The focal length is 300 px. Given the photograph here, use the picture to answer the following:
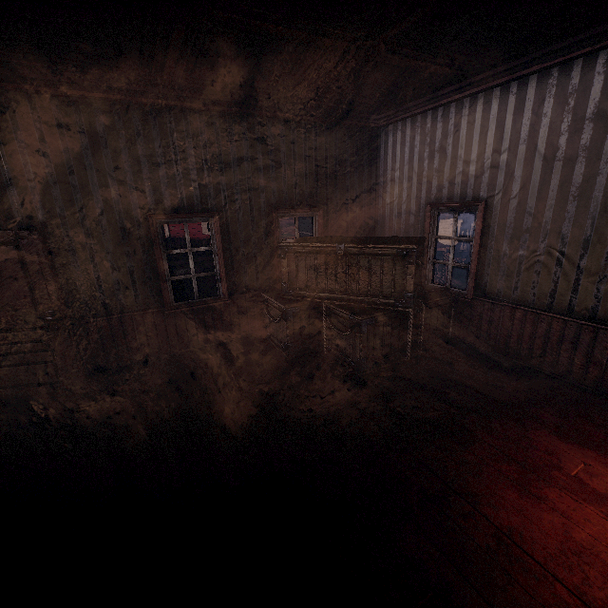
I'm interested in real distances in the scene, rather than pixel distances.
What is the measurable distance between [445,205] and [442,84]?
1724mm

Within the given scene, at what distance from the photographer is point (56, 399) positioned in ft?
13.3

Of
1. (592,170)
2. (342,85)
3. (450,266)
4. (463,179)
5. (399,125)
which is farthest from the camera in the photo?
(399,125)

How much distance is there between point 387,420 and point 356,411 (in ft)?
1.16

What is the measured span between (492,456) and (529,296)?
2.46 meters

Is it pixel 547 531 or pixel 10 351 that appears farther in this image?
pixel 10 351

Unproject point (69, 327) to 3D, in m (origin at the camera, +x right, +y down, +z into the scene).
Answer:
(-3.03, 0.30, 3.93)

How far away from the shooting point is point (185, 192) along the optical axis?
4.74m

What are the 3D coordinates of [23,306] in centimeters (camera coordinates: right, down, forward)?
(-346, 3, 374)

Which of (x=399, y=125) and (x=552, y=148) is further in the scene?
(x=399, y=125)

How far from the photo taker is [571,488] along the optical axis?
2.51m

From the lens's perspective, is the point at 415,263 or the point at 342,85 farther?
the point at 342,85

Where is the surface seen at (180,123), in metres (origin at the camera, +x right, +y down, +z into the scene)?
(-1.83, -2.65, 4.48)

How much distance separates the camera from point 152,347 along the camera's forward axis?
504 centimetres

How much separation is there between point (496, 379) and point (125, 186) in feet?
19.0

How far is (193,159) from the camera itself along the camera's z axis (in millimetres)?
4676

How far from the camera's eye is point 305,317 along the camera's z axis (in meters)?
4.89

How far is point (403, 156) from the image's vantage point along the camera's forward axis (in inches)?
224

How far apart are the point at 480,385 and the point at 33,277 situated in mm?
5740

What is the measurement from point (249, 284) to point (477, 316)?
12.8ft

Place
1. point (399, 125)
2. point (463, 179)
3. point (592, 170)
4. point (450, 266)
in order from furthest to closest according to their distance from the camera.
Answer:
1. point (399, 125)
2. point (450, 266)
3. point (463, 179)
4. point (592, 170)

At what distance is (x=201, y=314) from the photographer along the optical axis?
529cm

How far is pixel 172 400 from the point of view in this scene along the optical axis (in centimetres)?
392
